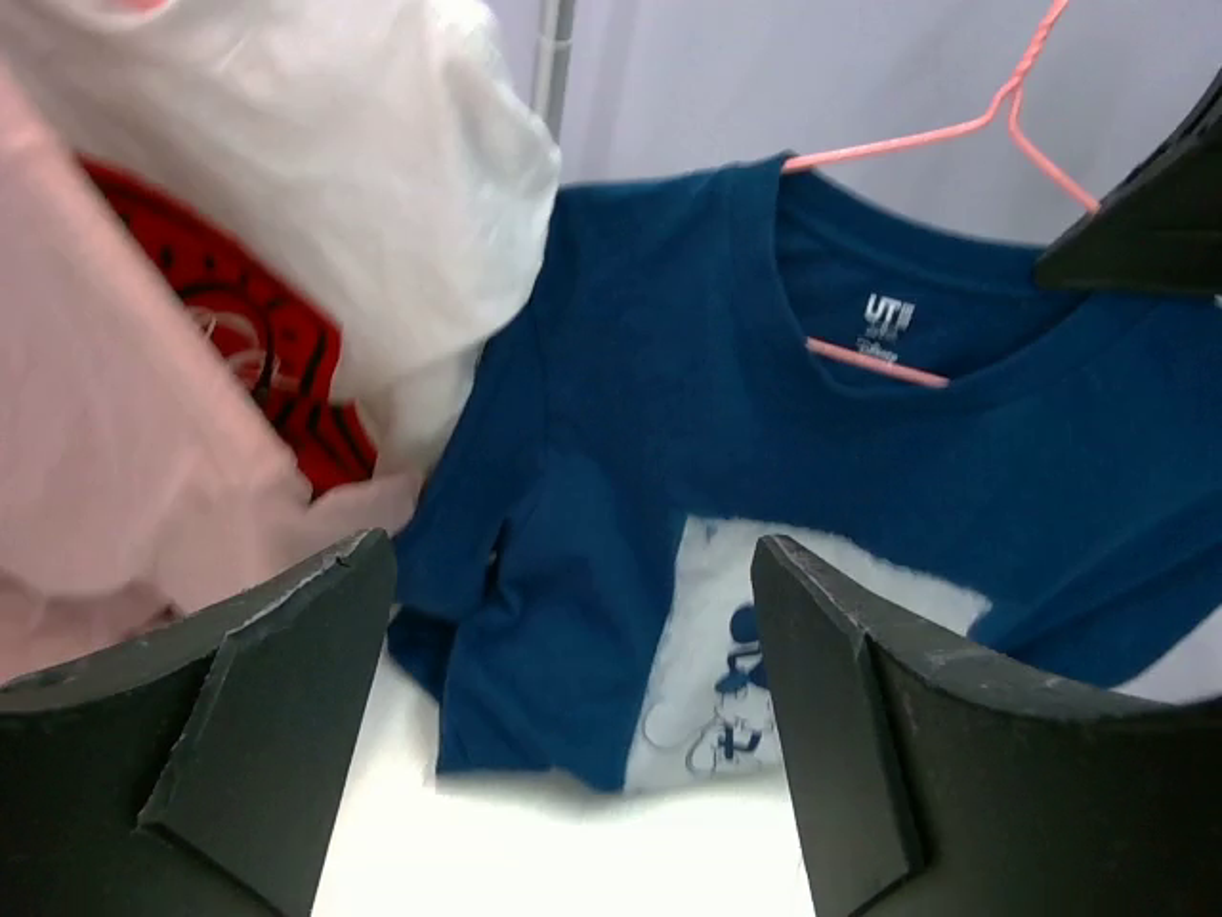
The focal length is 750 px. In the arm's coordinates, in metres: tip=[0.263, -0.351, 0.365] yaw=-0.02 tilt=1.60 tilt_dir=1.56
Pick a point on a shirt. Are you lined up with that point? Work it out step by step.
Shirt: pixel (669, 459)
Where the gripper would land if lowered straight down: (476, 903)
Gap right in the picture ~ 0.071 m
Gap up in the picture ~ 0.175 m
Picture right, in the arm's axes = (cos(yaw), sin(yaw)) = (cos(-0.02), sin(-0.02)) = (1.000, -0.020)
Picture up, in the arm's axes = (-sin(yaw), cos(yaw)) = (0.020, 1.000)
Move = gap right * picture right + gap up * picture up = 0.071 * (1.000, -0.020) + 0.175 * (0.020, 1.000) = (0.074, 0.174) m
New position = tip + move = (0.263, -0.351) + (0.074, 0.174) = (0.337, -0.177) m
Length of the move = sqrt(0.074**2 + 0.174**2) = 0.189 m
Lined up (within 0.02 m)? 0.189 >= 0.02, so no
